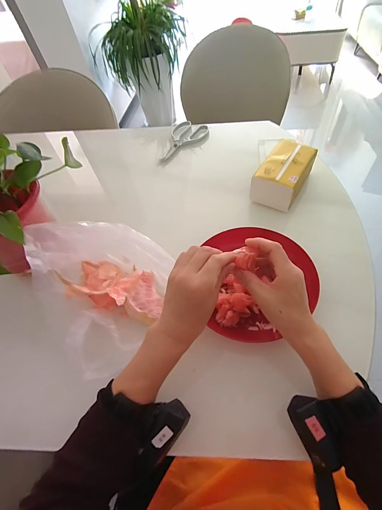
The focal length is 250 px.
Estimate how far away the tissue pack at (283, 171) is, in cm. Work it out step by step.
Endpoints: (299, 143), (263, 205)
Actual size ≈ 15.8 cm
Size in pixels = √((299 − 263)² + (205 − 143)²) = 72 px
Distance = focal length × actual size / size in pixels = 250 × 15.8 / 72 = 54.9 cm
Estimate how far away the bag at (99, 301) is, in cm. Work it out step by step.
Endpoints: (99, 222), (99, 379)
Actual size ≈ 25.2 cm
Size in pixels = 379 − 222 = 157 px
Distance = focal length × actual size / size in pixels = 250 × 25.2 / 157 = 40.1 cm
